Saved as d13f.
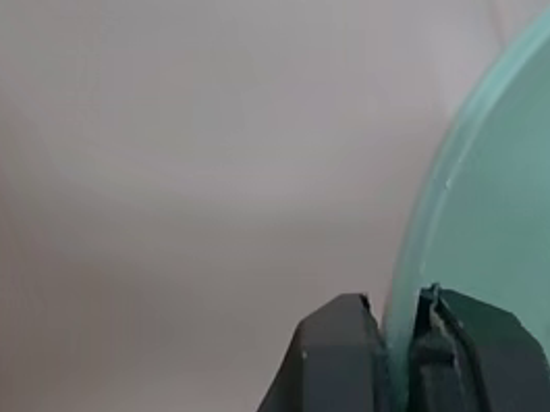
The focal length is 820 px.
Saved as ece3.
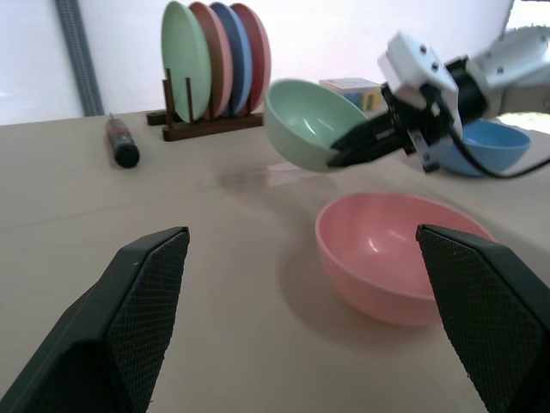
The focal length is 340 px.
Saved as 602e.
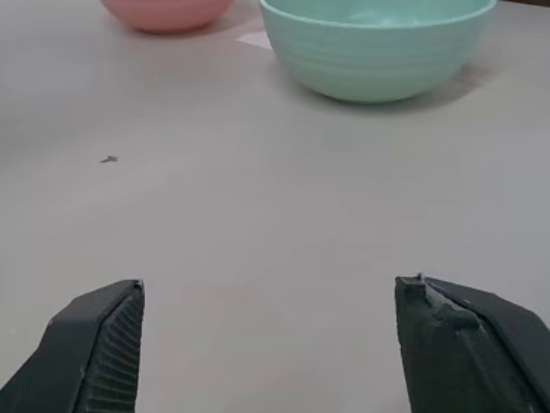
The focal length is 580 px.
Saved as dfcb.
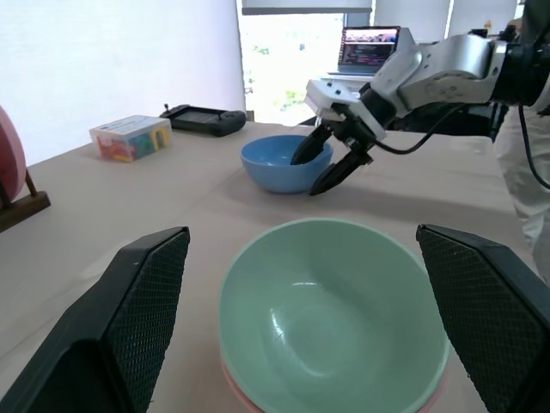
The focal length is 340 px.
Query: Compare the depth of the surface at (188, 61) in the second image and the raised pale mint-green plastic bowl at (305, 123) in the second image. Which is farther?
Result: surface at (188, 61) in the second image
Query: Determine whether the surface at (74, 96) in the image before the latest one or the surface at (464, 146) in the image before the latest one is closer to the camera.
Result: surface at (464, 146) in the image before the latest one
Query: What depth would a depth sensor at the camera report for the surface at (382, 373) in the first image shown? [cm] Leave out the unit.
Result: 7.4
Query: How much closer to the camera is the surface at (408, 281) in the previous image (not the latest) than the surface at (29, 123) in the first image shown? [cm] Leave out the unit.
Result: 7.1
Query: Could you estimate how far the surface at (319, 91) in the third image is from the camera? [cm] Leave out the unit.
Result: 33.0
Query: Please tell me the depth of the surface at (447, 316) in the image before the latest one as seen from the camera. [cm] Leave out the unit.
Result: 8.1
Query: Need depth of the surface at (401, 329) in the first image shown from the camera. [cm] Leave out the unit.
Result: 8.6
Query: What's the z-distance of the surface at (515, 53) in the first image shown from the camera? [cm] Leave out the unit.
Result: 9.2
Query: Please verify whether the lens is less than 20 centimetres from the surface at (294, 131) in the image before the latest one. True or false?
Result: False.
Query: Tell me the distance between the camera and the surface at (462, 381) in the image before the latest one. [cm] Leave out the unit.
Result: 7.4
